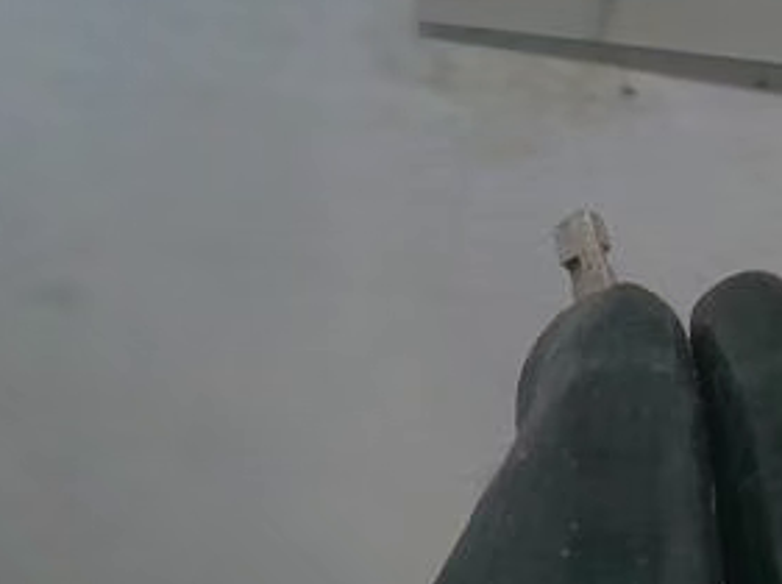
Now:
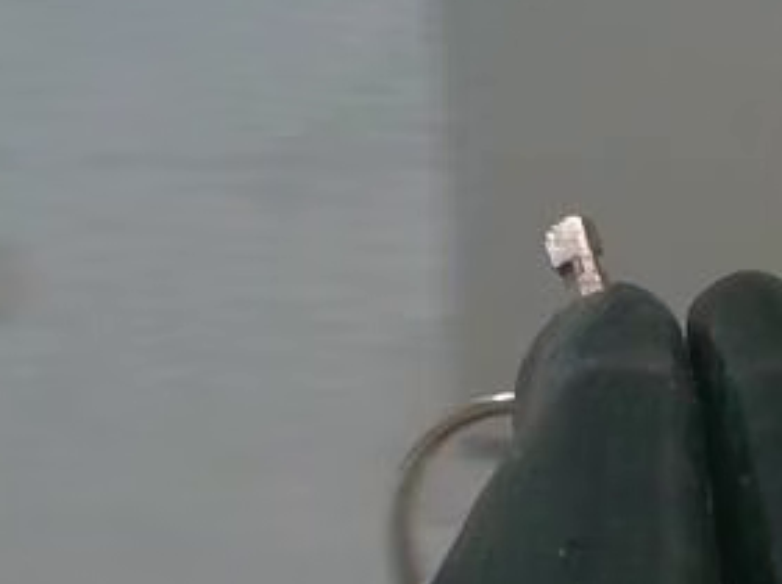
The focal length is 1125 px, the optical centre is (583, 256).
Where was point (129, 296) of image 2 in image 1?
out of view
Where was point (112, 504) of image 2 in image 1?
[189, 88]
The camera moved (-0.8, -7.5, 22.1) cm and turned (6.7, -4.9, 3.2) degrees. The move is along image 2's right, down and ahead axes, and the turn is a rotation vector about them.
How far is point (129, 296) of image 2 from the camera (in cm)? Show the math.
Match in image 1: out of view, so can't triangulate
Estimated depth ≈ 28.7 cm
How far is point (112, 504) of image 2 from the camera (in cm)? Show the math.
Match in image 1: (189, 88)
Lens distortion: small
With the camera's turn undone = (189, 88) rotated by (-6.7, 4.9, -3.2) degrees = (292, 242)
Disparity in y = 242 - 504 = -262 px
Pixels from centre = 242 - 256 = -14 px
Depth = (focal length · move down - pixels from centre · move ahead) / disparity = (1125 · (-7.5) - (-14) · 22.1) / (-262) = (-8437.5 - (-309.4)) / (-262) = -8128.1 / (-262) = 31.0 cm
